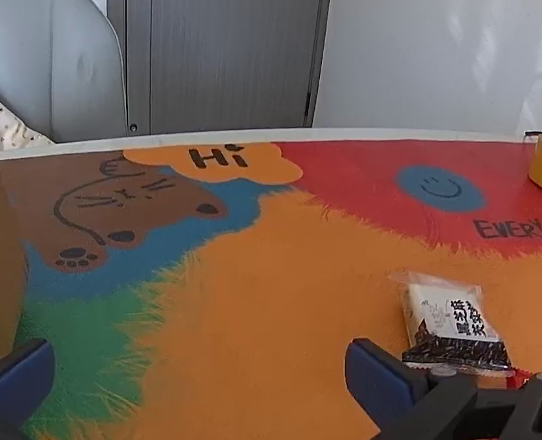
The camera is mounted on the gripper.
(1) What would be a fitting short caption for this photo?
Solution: Small packet on a colourful cartoon-patterned table
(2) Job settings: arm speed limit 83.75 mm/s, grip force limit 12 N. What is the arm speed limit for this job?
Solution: 83.75 mm/s
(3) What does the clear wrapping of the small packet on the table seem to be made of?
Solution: Thin plastic
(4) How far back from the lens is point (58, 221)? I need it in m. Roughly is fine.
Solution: I'd say 0.34 meters.
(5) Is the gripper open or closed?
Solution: Open
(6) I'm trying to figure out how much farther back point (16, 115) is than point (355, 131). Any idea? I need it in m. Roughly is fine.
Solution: Depth difference is 0.22 meters.
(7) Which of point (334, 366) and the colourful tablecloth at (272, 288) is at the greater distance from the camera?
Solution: The farther one is the colourful tablecloth at (272, 288).
